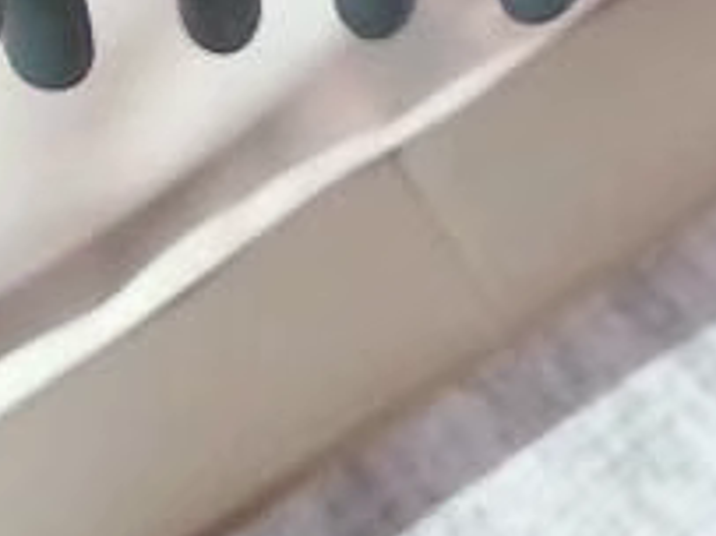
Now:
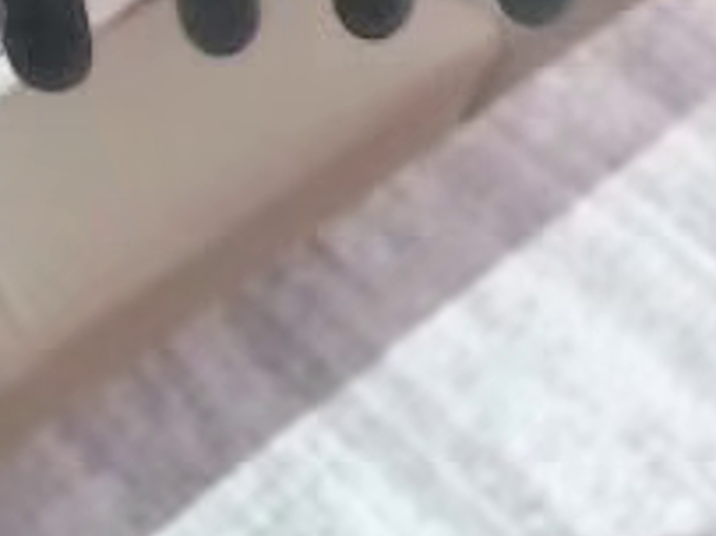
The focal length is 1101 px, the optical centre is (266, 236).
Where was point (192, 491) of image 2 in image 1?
[554, 417]
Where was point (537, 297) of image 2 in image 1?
out of view
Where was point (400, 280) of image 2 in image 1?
out of view
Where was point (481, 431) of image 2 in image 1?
out of view
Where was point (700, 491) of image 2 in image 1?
out of view
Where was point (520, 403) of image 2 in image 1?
out of view
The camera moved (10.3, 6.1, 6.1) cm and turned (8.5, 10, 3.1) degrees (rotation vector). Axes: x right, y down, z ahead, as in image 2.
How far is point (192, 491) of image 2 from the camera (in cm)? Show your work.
Match in image 1: (554, 417)
Lens distortion: small
With the camera's turn undone = (554, 417) rotated by (-8.5, -10, -3.1) degrees = (376, 571)
Shift in x = 376 − 192 = 184 px
Pixels from centre = 376 − 266 = 110 px
Depth = (focal length × move right − pixels from centre × move ahead) ÷ shift = (1101 × 10.3 − 110 × 6.1) ÷ 184 = (11340.3 − 671) ÷ 184 = 10669.3 ÷ 184 = 58.0 cm
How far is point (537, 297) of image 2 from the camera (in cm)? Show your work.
Match in image 1: out of view, so can't triangulate
Estimated depth ≈ 64.3 cm
